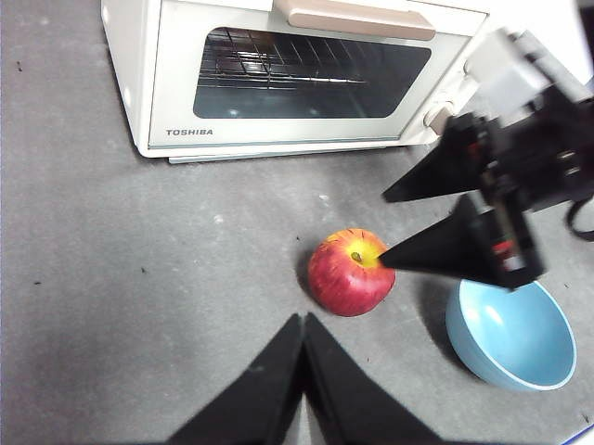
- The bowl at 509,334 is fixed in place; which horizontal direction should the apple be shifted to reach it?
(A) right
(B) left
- A
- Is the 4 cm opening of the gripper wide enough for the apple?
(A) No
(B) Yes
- A
